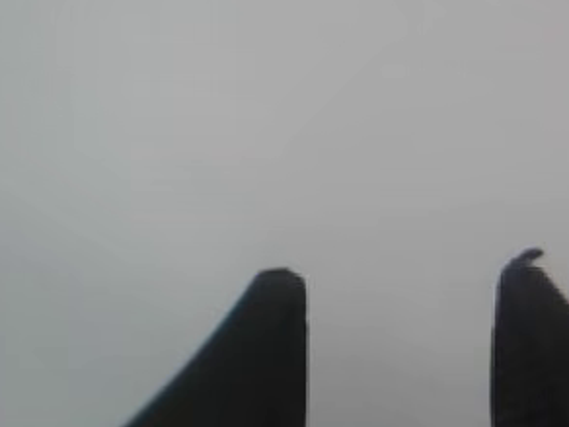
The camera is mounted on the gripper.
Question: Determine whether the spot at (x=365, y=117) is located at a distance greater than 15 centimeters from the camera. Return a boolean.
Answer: true

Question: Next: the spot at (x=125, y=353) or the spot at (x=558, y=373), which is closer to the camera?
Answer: the spot at (x=558, y=373)

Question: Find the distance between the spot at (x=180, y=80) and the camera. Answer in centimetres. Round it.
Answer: 36 centimeters

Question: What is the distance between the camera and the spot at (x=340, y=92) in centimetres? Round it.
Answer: 36 centimeters

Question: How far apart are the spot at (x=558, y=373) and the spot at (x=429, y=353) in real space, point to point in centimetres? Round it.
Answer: 26 centimeters

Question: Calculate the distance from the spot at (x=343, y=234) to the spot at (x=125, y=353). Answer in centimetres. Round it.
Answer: 9 centimeters

